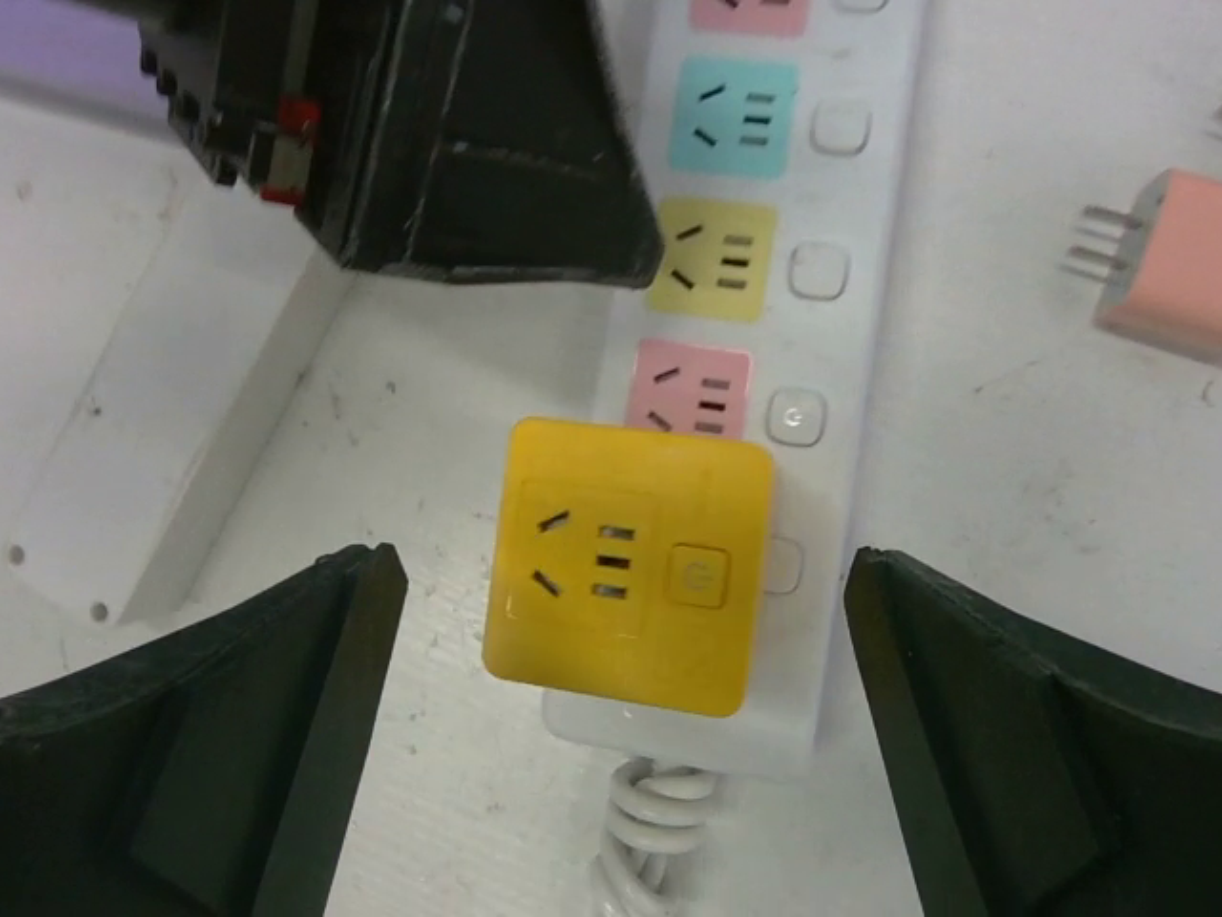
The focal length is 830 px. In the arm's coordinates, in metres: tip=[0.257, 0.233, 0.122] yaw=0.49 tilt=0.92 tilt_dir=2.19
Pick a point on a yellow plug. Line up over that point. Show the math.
Yellow plug: at (632, 533)
Spot straight below the gripper: (643, 547)
Offset right in the image ≈ -0.002 m
Offset up in the image ≈ 0.002 m
Image right, in the arm's axes = (cos(yaw), sin(yaw)) = (cos(0.49), sin(0.49)) = (0.882, 0.471)
Image up, in the arm's axes = (-sin(yaw), cos(yaw)) = (-0.471, 0.882)
Move = offset right × image right + offset up × image up = -0.002 × (0.882, 0.471) + 0.002 × (-0.471, 0.882) = (-0.003, 0.001) m
Target = tip + move = (0.257, 0.233) + (-0.003, 0.001) = (0.254, 0.234) m
Distance to move = √((-0.003)² + 0.001²) = 0.003 m
Lined up to begin with (within 0.02 m)? 0.003 < 0.02, so yes
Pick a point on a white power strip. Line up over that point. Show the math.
White power strip: at (774, 115)
Spot straight below the gripper: (643, 547)
Offset right in the image ≈ 0.029 m
Offset up in the image ≈ 0.120 m
Image right, in the arm's axes = (cos(yaw), sin(yaw)) = (cos(0.49), sin(0.49)) = (0.882, 0.471)
Image up, in the arm's axes = (-sin(yaw), cos(yaw)) = (-0.471, 0.882)
Move = offset right × image right + offset up × image up = 0.029 × (0.882, 0.471) + 0.120 × (-0.471, 0.882) = (-0.031, 0.119) m
Target = tip + move = (0.257, 0.233) + (-0.031, 0.119) = (0.226, 0.352) m
Distance to move = √((-0.031)² + 0.119²) = 0.123 m
Lined up to begin with (within 0.02 m)? 0.123 ≥ 0.02, so no
